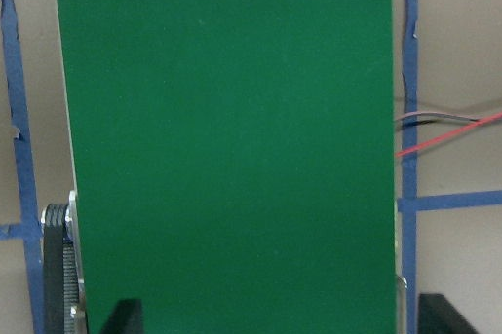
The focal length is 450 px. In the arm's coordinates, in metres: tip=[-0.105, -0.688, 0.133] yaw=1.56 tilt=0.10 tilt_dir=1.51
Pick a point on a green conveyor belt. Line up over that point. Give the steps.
Green conveyor belt: at (227, 31)
Spot straight below the gripper: (258, 255)
Gap right in the picture: about -0.012 m
Gap up in the picture: about 0.104 m
Picture right, in the arm's axes = (cos(yaw), sin(yaw)) = (cos(1.56), sin(1.56)) = (0.011, 1.000)
Picture up, in the arm's axes = (-sin(yaw), cos(yaw)) = (-1.000, 0.011)
Move = gap right * picture right + gap up * picture up = -0.012 * (0.011, 1.000) + 0.104 * (-1.000, 0.011) = (-0.104, -0.011) m
Target = tip + move = (-0.105, -0.688) + (-0.104, -0.011) = (-0.209, -0.699) m
Distance to move = sqrt((-0.104)^2 + (-0.011)^2) = 0.105 m
Already lined up (within 0.02 m)? 0.105 >= 0.02, so no
